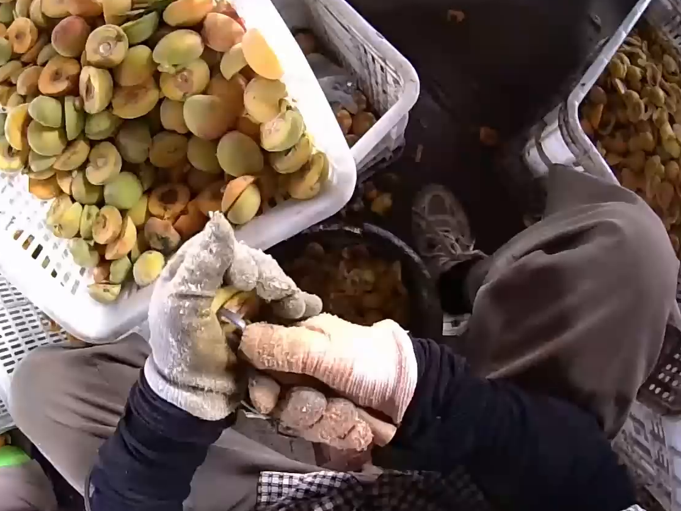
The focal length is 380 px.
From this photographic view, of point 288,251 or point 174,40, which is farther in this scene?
point 288,251

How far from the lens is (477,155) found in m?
0.635

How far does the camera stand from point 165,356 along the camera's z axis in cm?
20.1

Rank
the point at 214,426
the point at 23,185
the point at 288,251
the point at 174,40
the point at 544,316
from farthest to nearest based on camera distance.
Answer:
the point at 288,251 → the point at 23,185 → the point at 174,40 → the point at 544,316 → the point at 214,426

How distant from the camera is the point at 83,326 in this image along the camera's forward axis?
1.131 ft

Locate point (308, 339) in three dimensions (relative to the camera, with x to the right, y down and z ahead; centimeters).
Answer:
(-1.8, 4.8, 21.2)

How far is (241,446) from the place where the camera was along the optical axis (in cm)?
40.8

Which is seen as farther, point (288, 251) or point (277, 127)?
point (288, 251)

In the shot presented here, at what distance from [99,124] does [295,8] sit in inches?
17.29

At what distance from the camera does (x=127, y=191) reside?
37.0 centimetres

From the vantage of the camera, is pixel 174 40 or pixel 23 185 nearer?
pixel 174 40

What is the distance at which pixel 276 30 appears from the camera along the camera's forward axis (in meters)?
0.256

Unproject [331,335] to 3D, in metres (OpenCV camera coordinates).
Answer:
(-0.005, 0.046, 0.216)

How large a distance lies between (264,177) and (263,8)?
17.6 centimetres

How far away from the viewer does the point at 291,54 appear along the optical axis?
0.891ft

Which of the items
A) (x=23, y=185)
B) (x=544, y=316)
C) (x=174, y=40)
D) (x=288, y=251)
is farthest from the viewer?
(x=288, y=251)

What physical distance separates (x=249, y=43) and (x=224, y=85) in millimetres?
65

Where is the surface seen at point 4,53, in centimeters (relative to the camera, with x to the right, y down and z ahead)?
(-40.0, -26.8, 27.5)

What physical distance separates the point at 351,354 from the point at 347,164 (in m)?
0.184

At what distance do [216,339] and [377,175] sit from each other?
51.1cm

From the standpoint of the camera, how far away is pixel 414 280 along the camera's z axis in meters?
0.507

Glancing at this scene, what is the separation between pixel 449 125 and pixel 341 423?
0.590 metres

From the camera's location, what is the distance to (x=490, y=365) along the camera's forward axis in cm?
31.5
